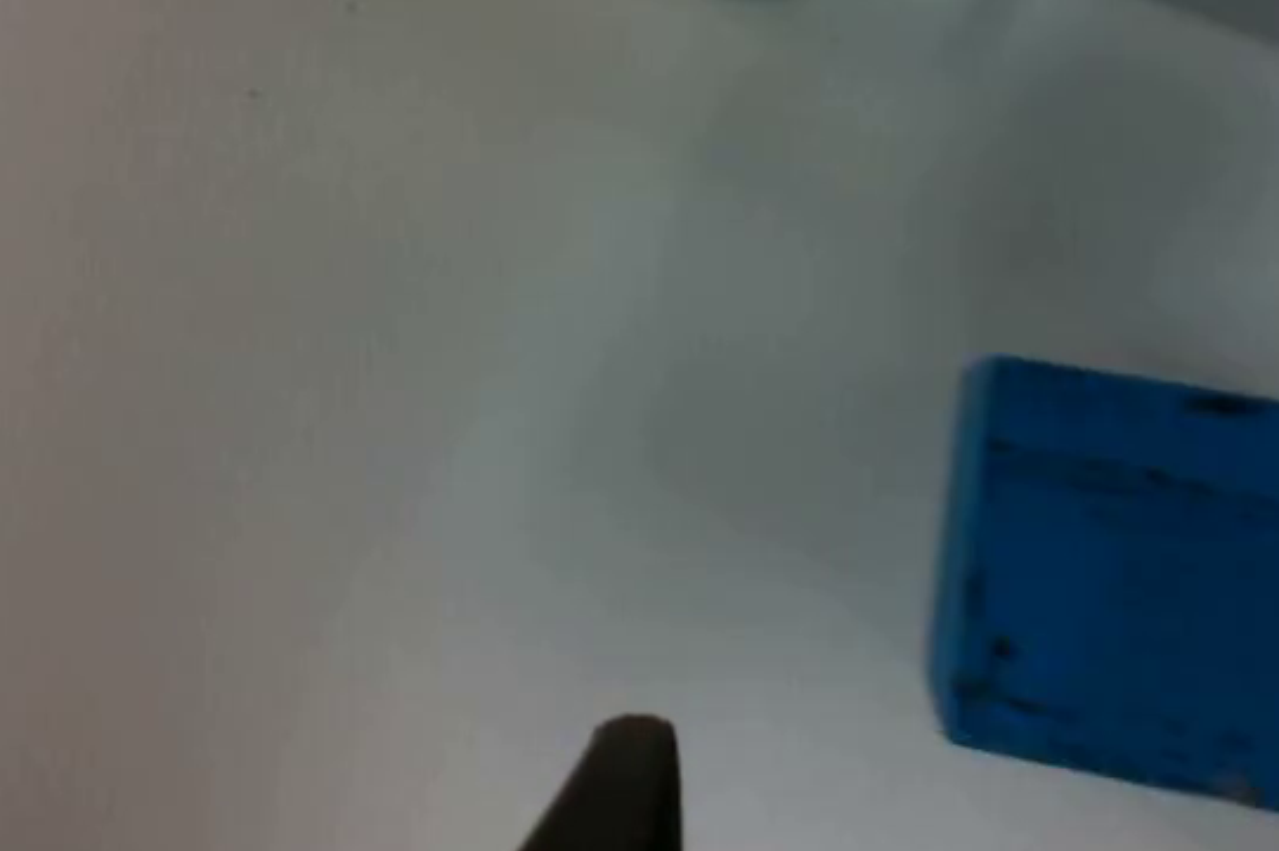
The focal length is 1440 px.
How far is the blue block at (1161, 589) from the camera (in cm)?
17.0
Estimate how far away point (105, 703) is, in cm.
24.0
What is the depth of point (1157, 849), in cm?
22.0
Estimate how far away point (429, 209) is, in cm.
23.7
